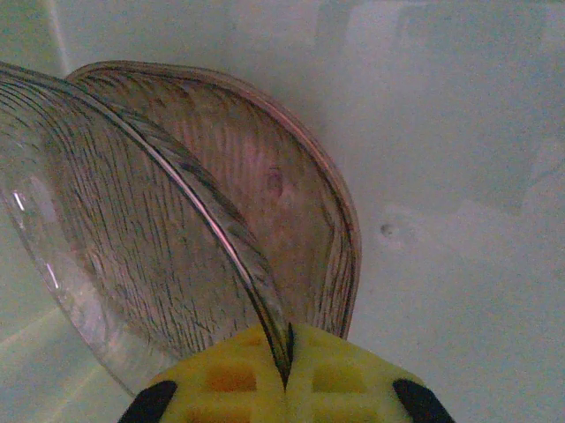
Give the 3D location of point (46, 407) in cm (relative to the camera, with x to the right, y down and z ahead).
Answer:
(-11.1, 9.4, 16.5)

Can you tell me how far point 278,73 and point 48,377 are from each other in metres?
0.180

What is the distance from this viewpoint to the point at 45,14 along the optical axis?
142 millimetres

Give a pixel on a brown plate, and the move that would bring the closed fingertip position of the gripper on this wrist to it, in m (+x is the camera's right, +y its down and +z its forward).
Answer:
(296, 185), offset (0.005, -0.045, 0.032)

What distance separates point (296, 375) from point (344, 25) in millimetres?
95

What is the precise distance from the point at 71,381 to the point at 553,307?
0.212 meters

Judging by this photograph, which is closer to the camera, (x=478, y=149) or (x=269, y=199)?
(x=478, y=149)

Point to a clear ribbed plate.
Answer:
(133, 229)

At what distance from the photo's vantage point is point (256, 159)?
0.411 ft

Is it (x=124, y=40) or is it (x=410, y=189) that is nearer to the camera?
(x=410, y=189)

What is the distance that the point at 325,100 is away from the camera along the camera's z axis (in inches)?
4.48

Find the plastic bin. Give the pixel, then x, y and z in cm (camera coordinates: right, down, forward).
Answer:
(459, 123), at (5.3, -2.6, 10.1)

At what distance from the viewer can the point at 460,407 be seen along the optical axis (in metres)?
0.146

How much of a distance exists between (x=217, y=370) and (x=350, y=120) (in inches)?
3.31

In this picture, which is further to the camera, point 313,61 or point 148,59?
point 148,59

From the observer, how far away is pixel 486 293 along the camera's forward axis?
120mm

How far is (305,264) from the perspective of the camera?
0.135 metres

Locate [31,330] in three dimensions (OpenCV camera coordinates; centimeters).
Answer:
(-12.3, 5.8, 17.1)

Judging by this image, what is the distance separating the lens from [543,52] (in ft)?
0.283

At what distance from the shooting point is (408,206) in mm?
118
